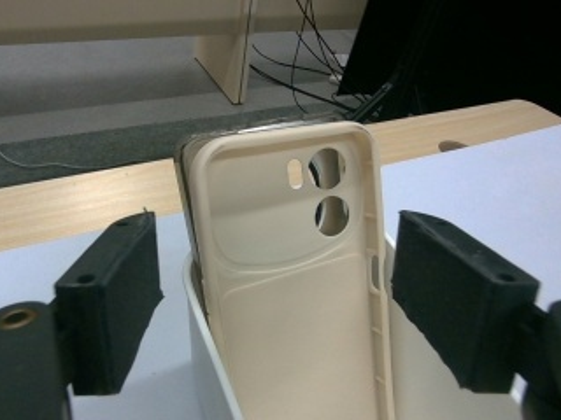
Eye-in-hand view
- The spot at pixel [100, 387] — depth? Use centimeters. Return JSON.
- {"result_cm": 6.8}
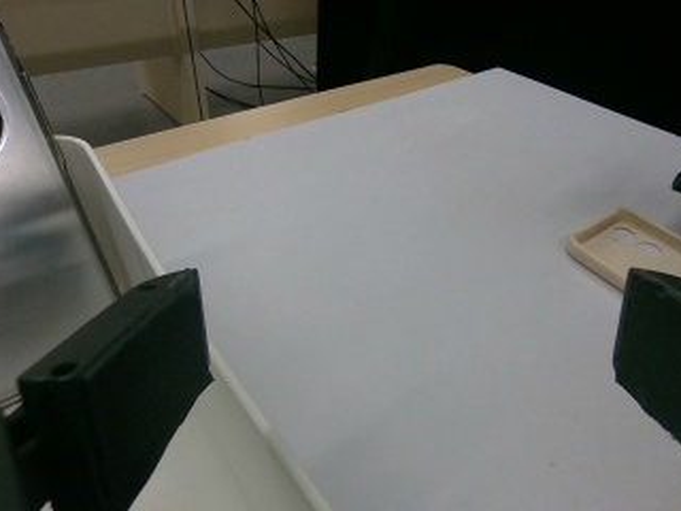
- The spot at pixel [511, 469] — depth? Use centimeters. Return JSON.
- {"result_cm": 21.1}
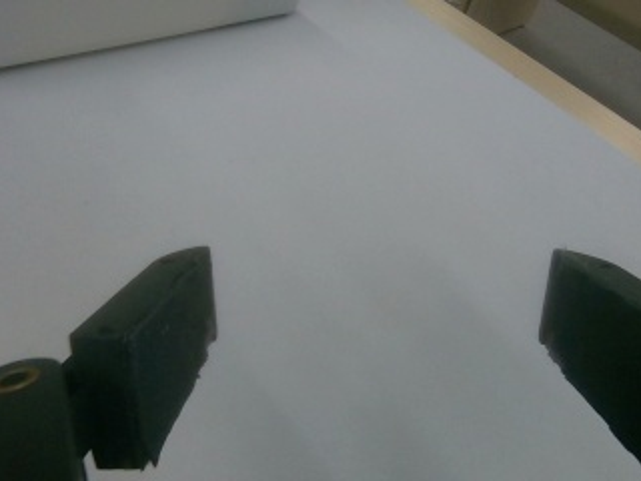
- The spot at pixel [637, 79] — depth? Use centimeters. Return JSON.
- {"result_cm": 191.5}
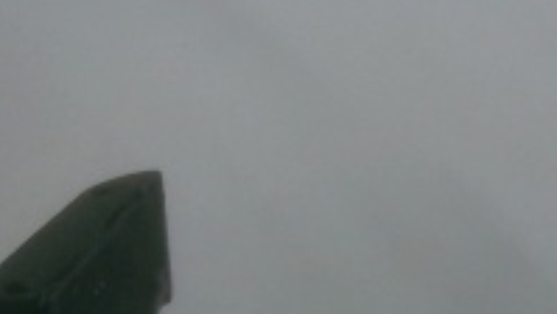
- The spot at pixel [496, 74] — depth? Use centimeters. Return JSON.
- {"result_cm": 27.7}
